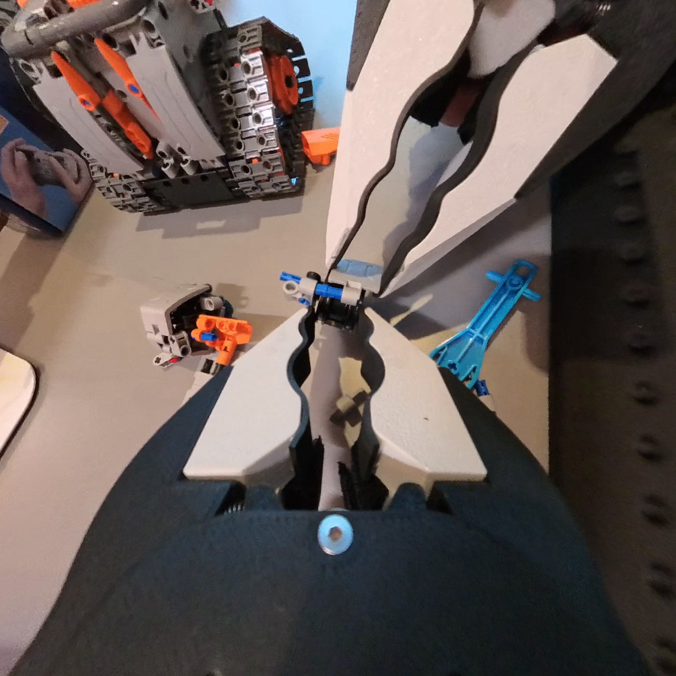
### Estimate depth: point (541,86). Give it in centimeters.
Roughly 8.8 cm.

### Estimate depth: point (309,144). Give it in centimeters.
Roughly 21.2 cm.

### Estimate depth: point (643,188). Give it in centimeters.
Roughly 14.2 cm.

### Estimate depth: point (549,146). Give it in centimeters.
Roughly 9.5 cm.

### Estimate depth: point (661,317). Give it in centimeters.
Roughly 12.3 cm.

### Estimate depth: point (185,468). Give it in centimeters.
Roughly 6.4 cm.

